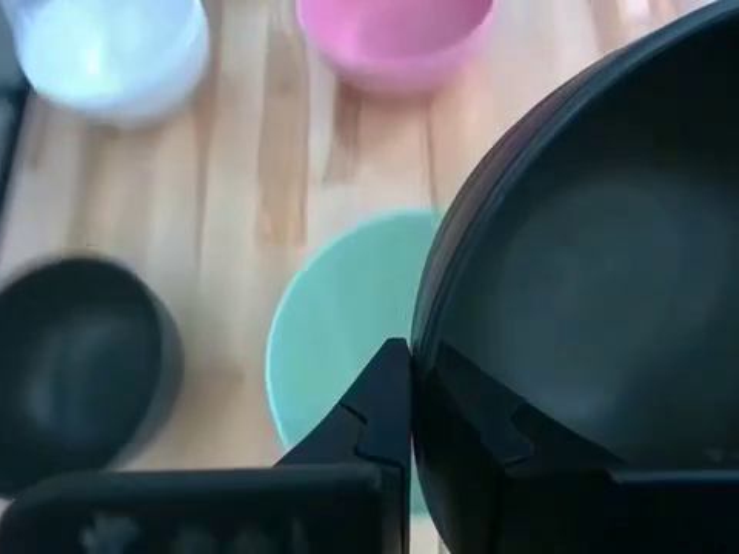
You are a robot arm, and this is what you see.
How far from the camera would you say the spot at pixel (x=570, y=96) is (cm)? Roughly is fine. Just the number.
8
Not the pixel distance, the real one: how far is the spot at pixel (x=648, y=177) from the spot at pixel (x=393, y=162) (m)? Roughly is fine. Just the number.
0.28
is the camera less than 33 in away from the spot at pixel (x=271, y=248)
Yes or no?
Yes
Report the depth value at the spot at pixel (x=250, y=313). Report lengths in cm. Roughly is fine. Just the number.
37
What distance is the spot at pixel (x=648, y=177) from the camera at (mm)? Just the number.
129
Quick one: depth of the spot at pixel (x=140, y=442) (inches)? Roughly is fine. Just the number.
12
